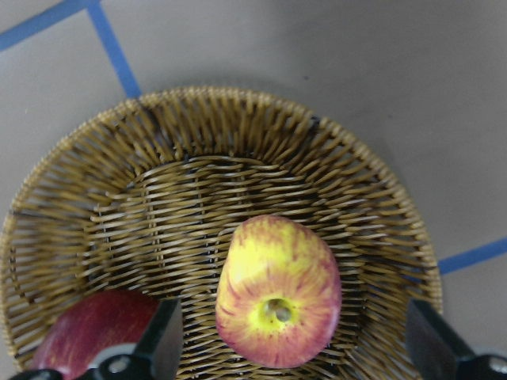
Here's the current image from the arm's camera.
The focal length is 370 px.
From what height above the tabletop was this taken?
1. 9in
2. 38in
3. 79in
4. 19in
1. 9in
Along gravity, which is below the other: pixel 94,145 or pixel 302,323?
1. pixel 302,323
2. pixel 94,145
2. pixel 94,145
